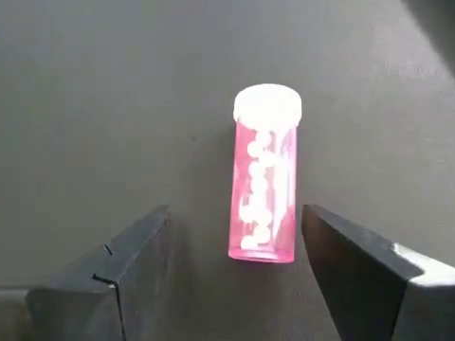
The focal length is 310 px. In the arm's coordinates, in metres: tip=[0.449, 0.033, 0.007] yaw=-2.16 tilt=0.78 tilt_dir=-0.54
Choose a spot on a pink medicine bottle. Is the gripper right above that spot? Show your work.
Pink medicine bottle: pixel (263, 180)
Spot straight below the gripper: (244, 220)
Gap right in the image ≈ 0.006 m
Gap up in the image ≈ 0.011 m
Image right, in the arm's axes = (cos(yaw), sin(yaw)) = (cos(-2.16), sin(-2.16)) = (-0.556, -0.831)
Image up, in the arm's axes = (-sin(yaw), cos(yaw)) = (0.831, -0.556)
Move = gap right * image right + gap up * image up = 0.006 * (-0.556, -0.831) + 0.011 * (0.831, -0.556) = (0.006, -0.011) m
New position = tip + move = (0.449, 0.033) + (0.006, -0.011) = (0.455, 0.022) m
Distance to move = sqrt(0.006^2 + (-0.011)^2) = 0.013 m
Lined up (within 0.02 m)? 0.013 < 0.02, so yes
